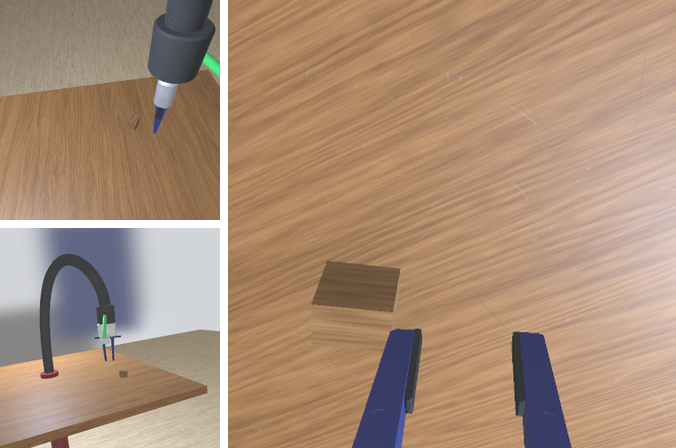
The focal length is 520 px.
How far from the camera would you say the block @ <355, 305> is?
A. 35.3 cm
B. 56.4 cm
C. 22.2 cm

C

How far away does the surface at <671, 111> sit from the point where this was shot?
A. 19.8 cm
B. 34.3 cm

A

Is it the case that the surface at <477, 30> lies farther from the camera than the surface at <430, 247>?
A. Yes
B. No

B

